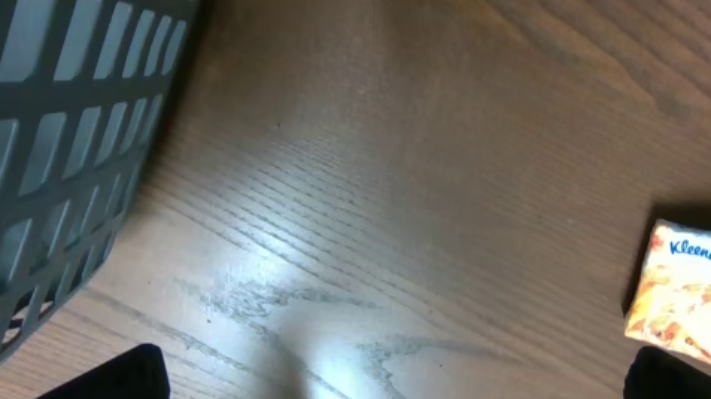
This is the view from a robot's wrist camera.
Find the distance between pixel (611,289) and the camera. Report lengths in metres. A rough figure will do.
~0.30m
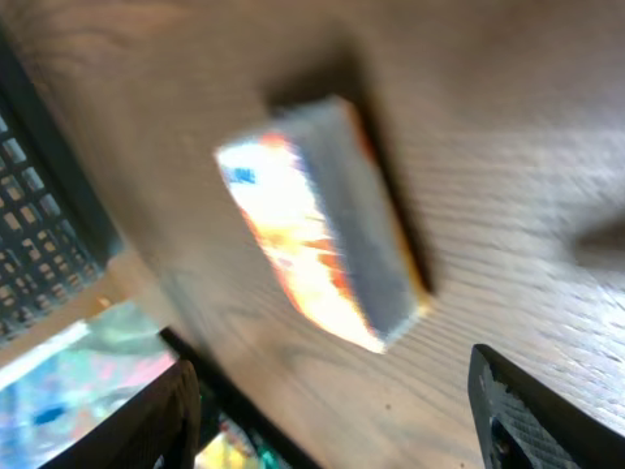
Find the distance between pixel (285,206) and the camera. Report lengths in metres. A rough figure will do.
~0.12m
